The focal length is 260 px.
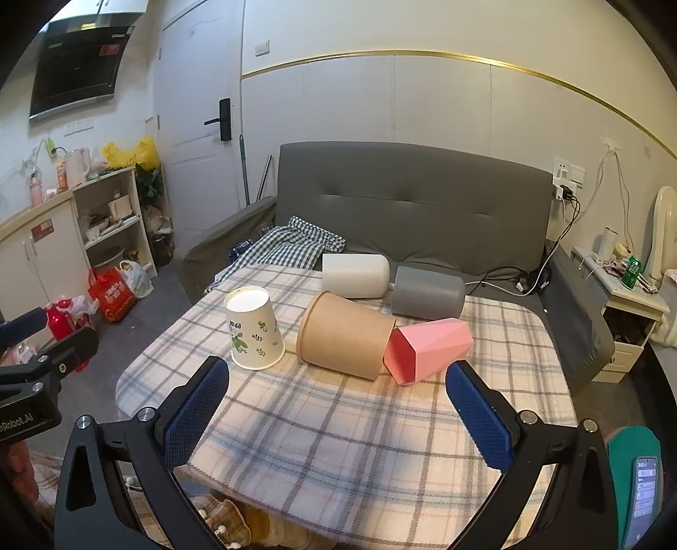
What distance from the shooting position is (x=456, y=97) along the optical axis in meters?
0.755

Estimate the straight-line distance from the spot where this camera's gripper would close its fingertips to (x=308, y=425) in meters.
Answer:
0.150

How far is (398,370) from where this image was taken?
0.289 metres

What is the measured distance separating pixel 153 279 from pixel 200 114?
117.3 cm

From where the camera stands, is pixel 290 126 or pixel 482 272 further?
pixel 290 126

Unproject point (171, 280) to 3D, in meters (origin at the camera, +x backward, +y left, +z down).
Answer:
(-1.520, 1.143, -0.024)

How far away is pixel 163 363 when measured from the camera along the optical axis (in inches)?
11.27

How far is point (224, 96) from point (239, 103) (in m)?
0.139

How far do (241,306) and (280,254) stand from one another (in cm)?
65.7

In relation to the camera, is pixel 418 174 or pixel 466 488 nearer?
pixel 466 488

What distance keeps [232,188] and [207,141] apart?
0.363 m

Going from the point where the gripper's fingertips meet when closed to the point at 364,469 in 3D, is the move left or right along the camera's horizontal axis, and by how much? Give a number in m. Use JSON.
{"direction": "right", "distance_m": 0.022}

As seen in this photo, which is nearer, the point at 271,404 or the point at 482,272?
the point at 271,404

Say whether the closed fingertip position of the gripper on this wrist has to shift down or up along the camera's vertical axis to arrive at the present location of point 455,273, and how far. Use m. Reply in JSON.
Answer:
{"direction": "up", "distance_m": 0.078}

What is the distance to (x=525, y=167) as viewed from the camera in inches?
27.97

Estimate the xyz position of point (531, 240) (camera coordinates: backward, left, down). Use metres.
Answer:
(-0.782, -0.732, -0.164)

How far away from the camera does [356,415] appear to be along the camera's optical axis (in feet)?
0.799

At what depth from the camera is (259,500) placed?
0.517 feet

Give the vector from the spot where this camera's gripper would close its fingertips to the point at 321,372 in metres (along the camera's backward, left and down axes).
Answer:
(-0.166, 0.021, 0.068)

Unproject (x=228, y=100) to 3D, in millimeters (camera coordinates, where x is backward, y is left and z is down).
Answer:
(-1084, 611, -1020)

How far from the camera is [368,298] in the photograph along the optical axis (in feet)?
1.405

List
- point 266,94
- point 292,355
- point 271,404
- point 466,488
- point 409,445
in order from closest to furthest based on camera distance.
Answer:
point 466,488
point 409,445
point 271,404
point 292,355
point 266,94

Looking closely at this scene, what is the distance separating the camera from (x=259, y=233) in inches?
43.75

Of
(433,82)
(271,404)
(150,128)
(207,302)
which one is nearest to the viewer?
(271,404)

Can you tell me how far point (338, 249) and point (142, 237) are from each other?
1450mm

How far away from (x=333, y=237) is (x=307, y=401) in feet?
2.819

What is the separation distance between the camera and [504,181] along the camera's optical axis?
75.4 centimetres
